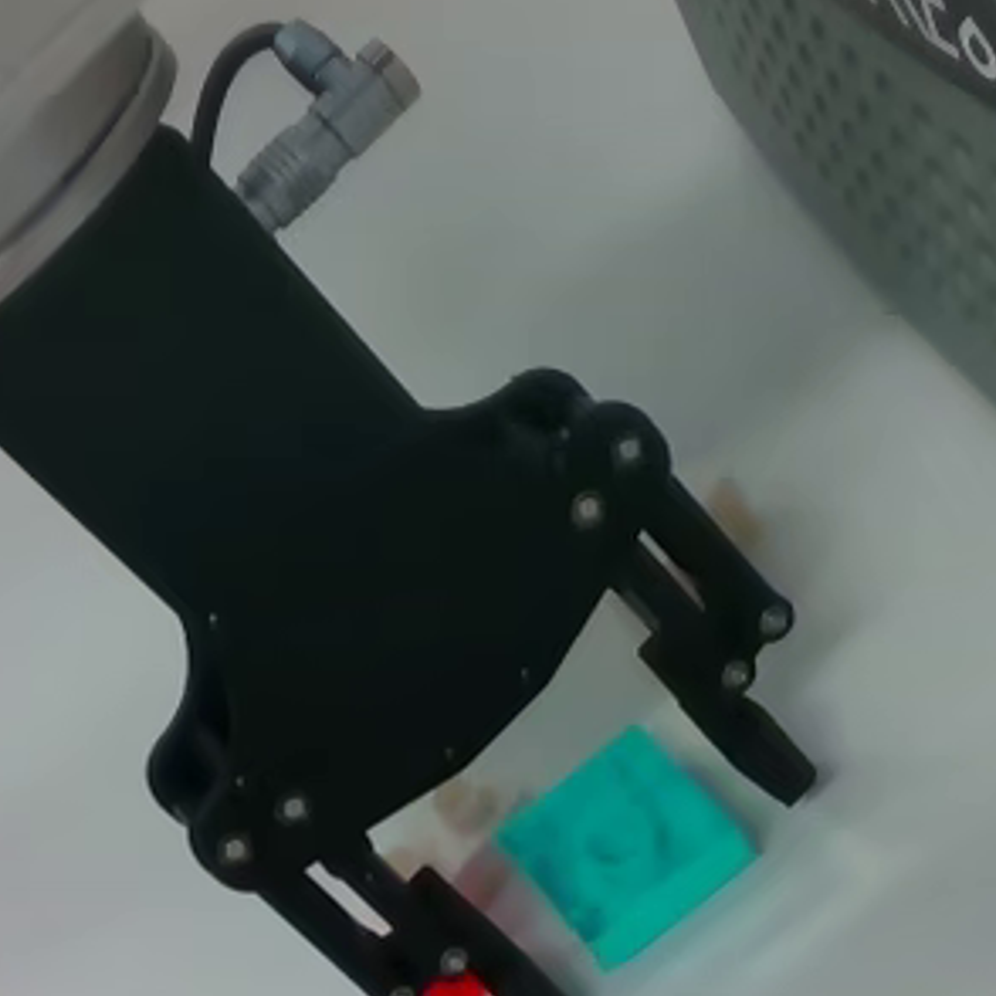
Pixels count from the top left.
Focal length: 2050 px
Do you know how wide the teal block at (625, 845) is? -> Roughly 3.1 centimetres
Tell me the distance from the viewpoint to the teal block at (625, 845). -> Roughly 33.8 centimetres
